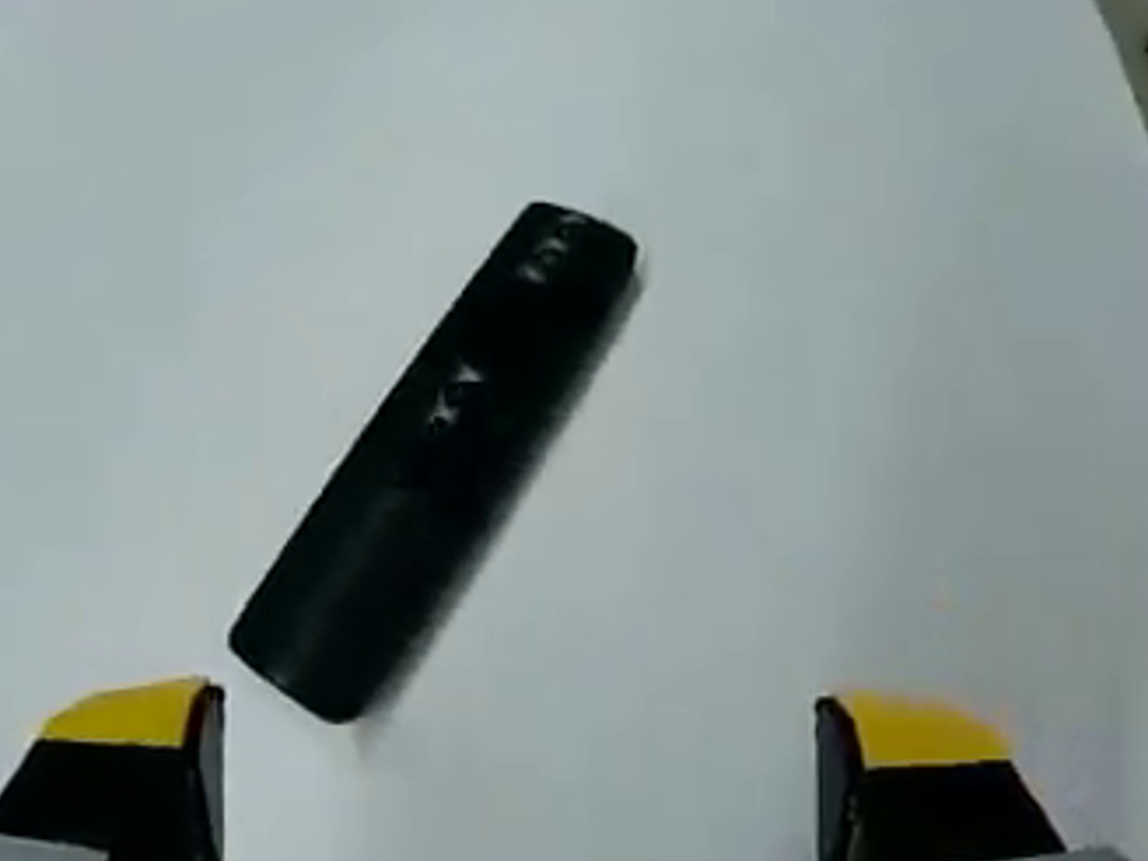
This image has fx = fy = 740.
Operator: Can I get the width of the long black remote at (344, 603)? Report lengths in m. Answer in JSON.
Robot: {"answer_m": 0.037}
